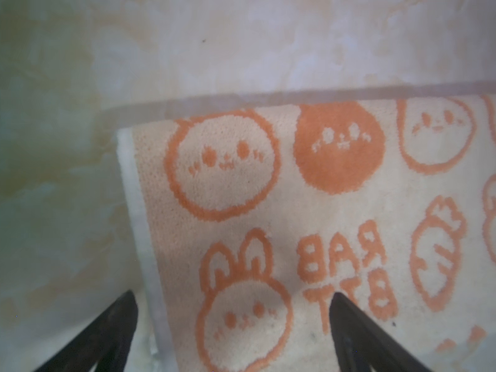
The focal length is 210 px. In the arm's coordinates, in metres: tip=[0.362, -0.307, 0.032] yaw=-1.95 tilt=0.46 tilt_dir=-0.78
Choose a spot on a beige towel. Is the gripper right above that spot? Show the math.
Beige towel: pixel (343, 209)
Spot straight below the gripper: (224, 290)
Offset right in the picture ≈ 0.066 m
Offset up in the picture ≈ 0.037 m
Picture right, in the arm's axes = (cos(yaw), sin(yaw)) = (cos(-1.95), sin(-1.95)) = (-0.370, -0.929)
Picture up, in the arm's axes = (-sin(yaw), cos(yaw)) = (0.929, -0.370)
Move = offset right * picture right + offset up * picture up = 0.066 * (-0.370, -0.929) + 0.037 * (0.929, -0.370) = (0.010, -0.075) m
Target = tip + move = (0.362, -0.307) + (0.010, -0.075) = (0.372, -0.382) m
Length of the move = sqrt(0.010^2 + (-0.075)^2) = 0.076 m
Lined up (within 0.02 m)? 0.076 >= 0.02, so no
